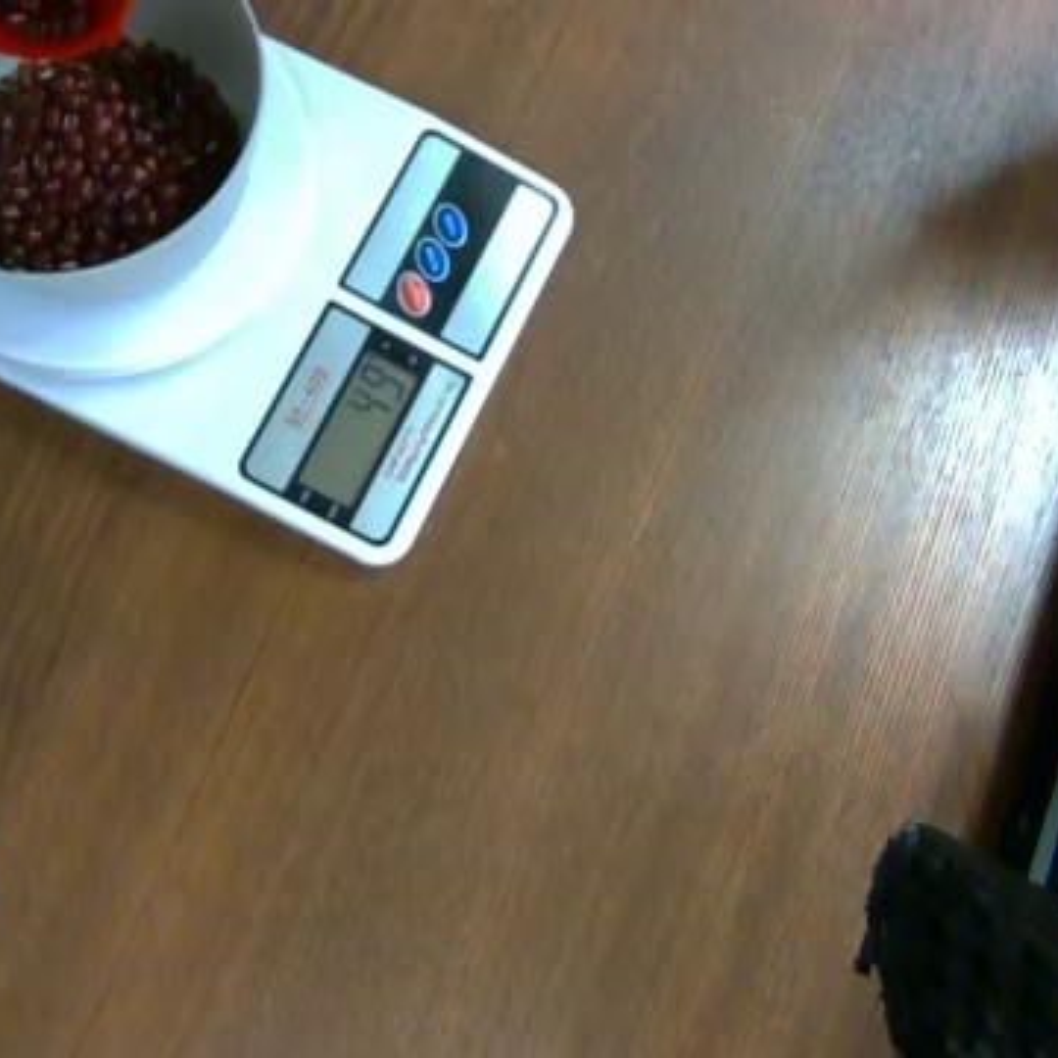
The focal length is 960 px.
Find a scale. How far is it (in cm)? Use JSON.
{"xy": [295, 377], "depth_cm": 32.1}
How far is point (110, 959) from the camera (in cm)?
30.8
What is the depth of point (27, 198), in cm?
29.8
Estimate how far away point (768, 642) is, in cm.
33.5
